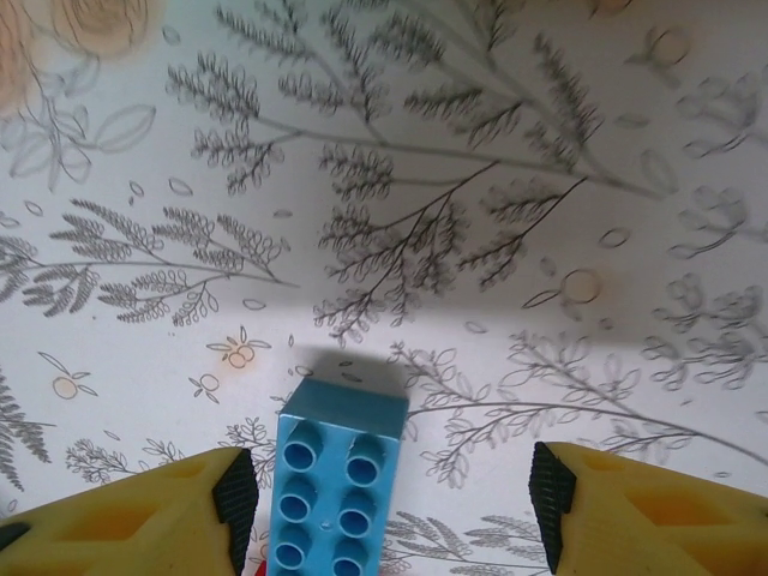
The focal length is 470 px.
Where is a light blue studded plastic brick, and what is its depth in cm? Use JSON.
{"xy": [339, 481], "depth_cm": 12.0}
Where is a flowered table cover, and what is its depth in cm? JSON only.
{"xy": [480, 180], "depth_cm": 11.2}
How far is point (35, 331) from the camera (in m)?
0.15
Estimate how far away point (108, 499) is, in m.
0.07
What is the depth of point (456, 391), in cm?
12.9
